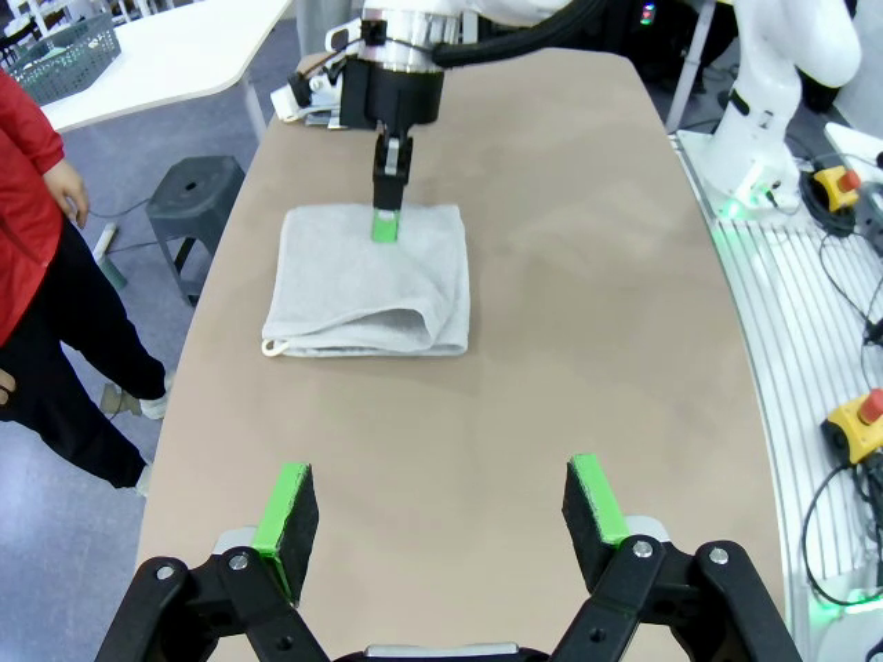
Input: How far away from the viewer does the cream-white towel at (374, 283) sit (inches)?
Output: 19.1 in.
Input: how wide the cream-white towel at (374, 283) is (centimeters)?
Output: 19.9 cm.
